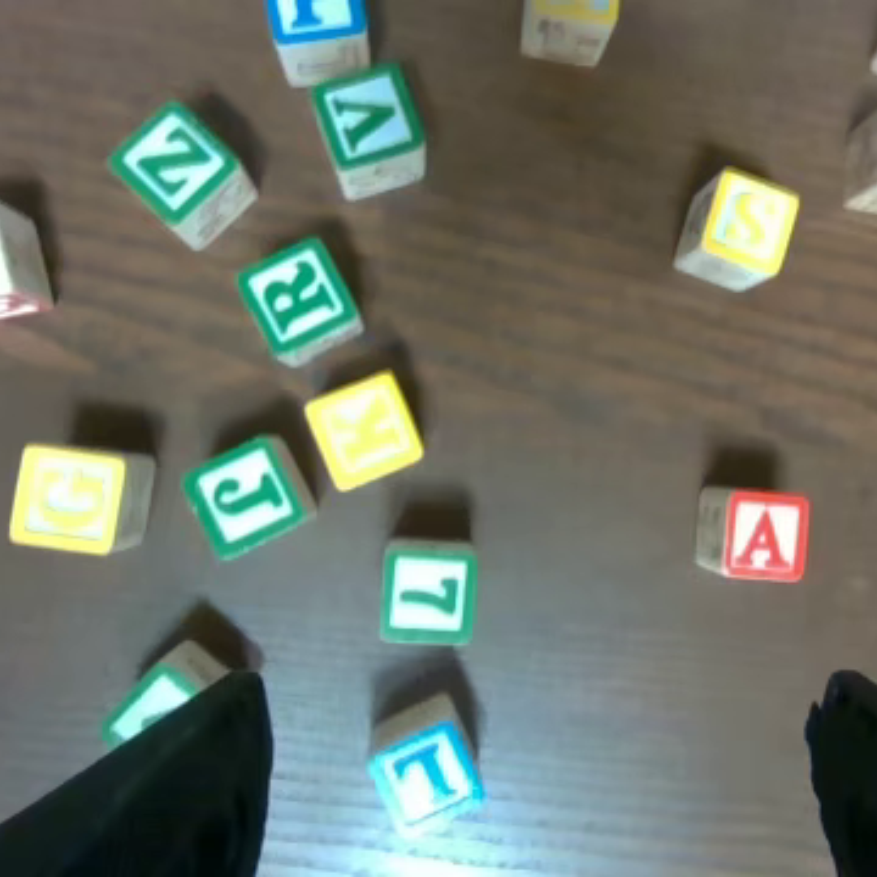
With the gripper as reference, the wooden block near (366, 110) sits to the left.
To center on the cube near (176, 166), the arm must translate left.
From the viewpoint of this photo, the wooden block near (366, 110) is 25.4cm away.
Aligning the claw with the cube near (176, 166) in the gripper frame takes 11.2cm left and 4.1cm up.
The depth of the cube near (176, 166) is 24.5cm.
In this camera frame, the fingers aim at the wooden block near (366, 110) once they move up.
